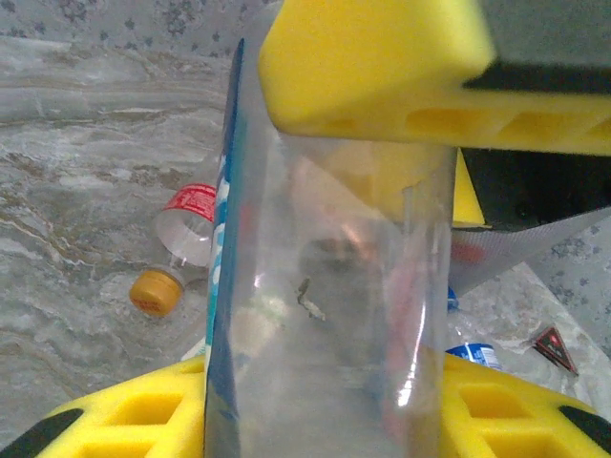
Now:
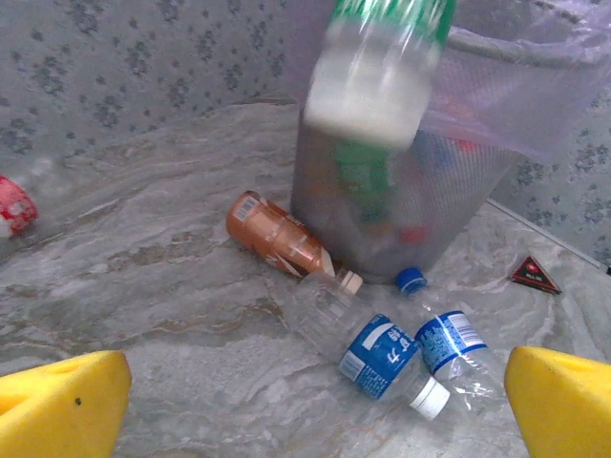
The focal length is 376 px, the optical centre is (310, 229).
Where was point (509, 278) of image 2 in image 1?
[530, 342]
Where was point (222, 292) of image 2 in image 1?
hidden
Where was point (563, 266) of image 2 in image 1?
[580, 350]
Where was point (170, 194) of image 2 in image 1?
[218, 127]
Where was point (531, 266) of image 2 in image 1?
[553, 338]
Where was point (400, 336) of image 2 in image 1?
hidden
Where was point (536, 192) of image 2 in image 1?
[566, 267]
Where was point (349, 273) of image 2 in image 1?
hidden
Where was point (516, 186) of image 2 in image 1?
[548, 254]
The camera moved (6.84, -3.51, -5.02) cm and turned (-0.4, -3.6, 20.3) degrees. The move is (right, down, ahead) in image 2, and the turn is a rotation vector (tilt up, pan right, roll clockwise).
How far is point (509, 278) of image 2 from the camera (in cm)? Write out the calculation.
In image 1: (530, 342)
Lens distortion: small
With the camera's turn undone = (530, 342) rotated by (0.4, 3.6, -20.3) degrees = (589, 253)
Shift in x = 589 - 509 = 80 px
Pixels from centre = 589 - 310 = 279 px
Depth = (focal length * move right - pixels from centre * move ahead) / shift = (376 * 6.84 - 279 * (-5.02)) / 80 = (2571.84 - (-1400.58)) / 80 = 3972.42 / 80 = 49.7 cm
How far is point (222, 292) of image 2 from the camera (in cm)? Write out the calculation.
In image 1: hidden, so can't triangulate
Depth by eye: about 39.8 cm
